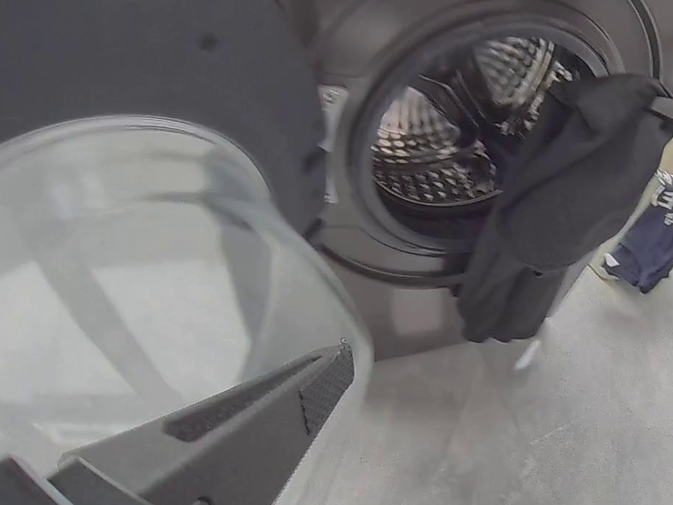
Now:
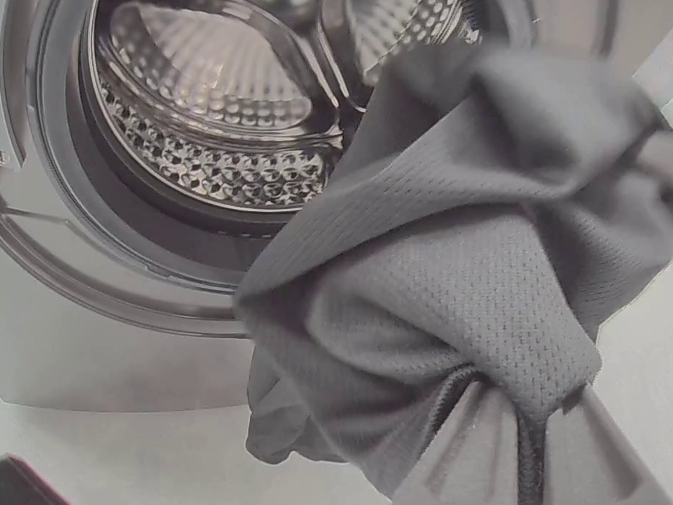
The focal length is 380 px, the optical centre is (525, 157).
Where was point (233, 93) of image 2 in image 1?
[408, 132]
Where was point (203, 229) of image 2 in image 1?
[417, 218]
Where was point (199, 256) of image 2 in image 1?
[430, 236]
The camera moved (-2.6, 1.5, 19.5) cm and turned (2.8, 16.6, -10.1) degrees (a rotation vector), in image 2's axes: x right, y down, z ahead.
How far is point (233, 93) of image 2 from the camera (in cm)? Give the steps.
In image 1: (408, 132)
Lens distortion: too large to triangulate
Depth by eye ≈ 40.7 cm
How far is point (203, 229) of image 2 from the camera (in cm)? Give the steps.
In image 1: (417, 218)
Lens distortion: too large to triangulate
Depth by eye ≈ 25.9 cm
